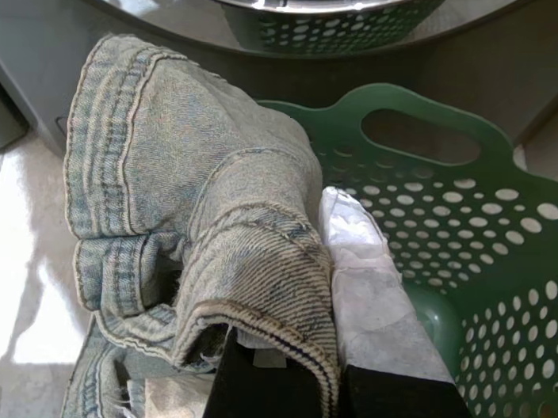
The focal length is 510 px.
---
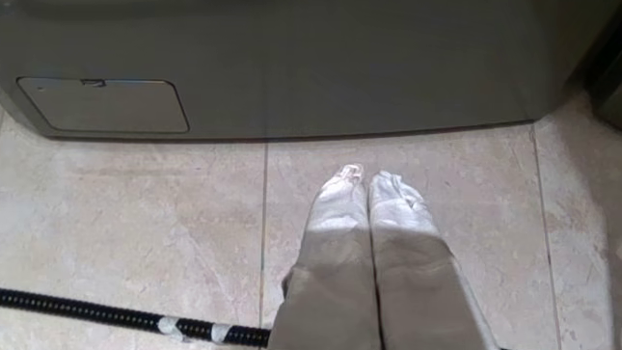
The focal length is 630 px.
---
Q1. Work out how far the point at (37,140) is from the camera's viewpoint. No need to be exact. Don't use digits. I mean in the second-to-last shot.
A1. seven hundred sixty-two millimetres

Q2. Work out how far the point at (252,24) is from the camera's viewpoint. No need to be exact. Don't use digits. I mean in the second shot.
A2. five hundred sixty-two millimetres

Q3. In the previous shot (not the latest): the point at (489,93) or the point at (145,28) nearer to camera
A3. the point at (145,28)

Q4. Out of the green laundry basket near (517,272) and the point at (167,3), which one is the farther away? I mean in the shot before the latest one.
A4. the green laundry basket near (517,272)

